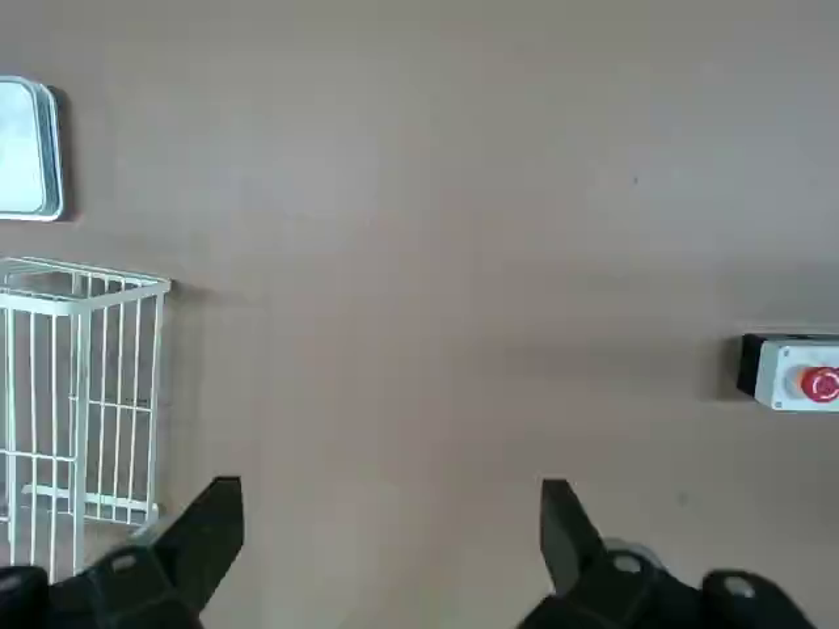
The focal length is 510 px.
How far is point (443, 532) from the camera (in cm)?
65.2
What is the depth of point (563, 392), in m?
0.61
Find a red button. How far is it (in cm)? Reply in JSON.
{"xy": [819, 380], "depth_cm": 51.4}
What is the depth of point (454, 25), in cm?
53.8
